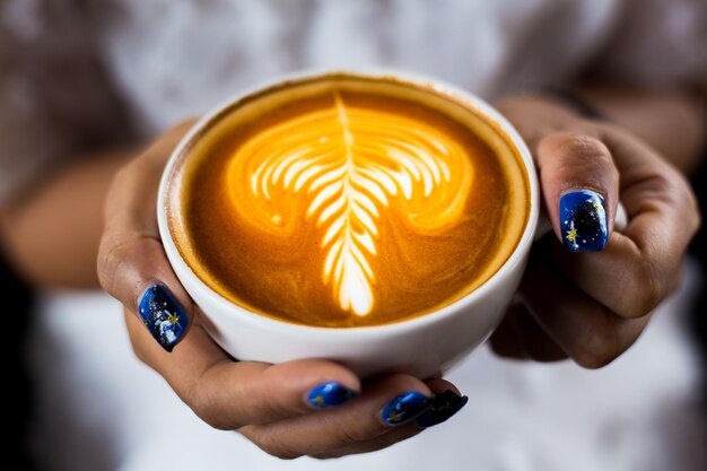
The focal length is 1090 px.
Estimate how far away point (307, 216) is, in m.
0.33
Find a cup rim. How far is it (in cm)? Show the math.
Position in the image: (364, 329)
Edges: (160, 230), (537, 183)
Apparent size = sqrt((537 - 160)**2 + (230 - 183)**2) = 380 px
Actual size ~ 10.7 cm
Distance = focal length * actual size / apparent size = 1090 * 10.7 / 380 = 30.7 cm
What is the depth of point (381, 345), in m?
0.29
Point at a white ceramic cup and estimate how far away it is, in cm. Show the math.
Position in the image: (367, 341)
Edges: (188, 290), (520, 273)
Apparent size = sqrt((520 - 188)**2 + (290 - 273)**2) = 332 px
Actual size ~ 9.1 cm
Distance = focal length * actual size / apparent size = 1090 * 9.1 / 332 = 29.9 cm
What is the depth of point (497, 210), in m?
0.33
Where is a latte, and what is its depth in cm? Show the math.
Position in the image: (347, 200)
Edges: (171, 207), (526, 193)
Apparent size = sqrt((526 - 171)**2 + (207 - 193)**2) = 355 px
Actual size ~ 10.9 cm
Distance = focal length * actual size / apparent size = 1090 * 10.9 / 355 = 33.5 cm
